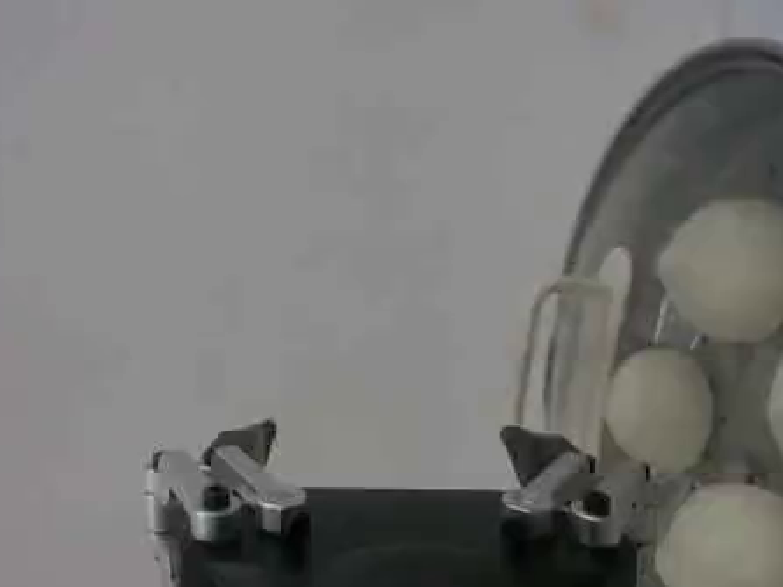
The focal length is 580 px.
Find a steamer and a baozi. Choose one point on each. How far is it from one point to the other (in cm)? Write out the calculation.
Steamer: at (718, 88), depth ≈ 27.0 cm
Baozi: at (734, 266), depth ≈ 27.1 cm
Gap in the image plane ≈ 8.4 cm
Depth gap = 27.1 − 27.0 = 0.1 cm
Straight-line distance = √(gap in the image plane² + depth gap²) = √(8.4² + 0.1²) = 8.4 cm
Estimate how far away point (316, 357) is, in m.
0.60
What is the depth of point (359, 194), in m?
0.61
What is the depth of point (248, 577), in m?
0.10
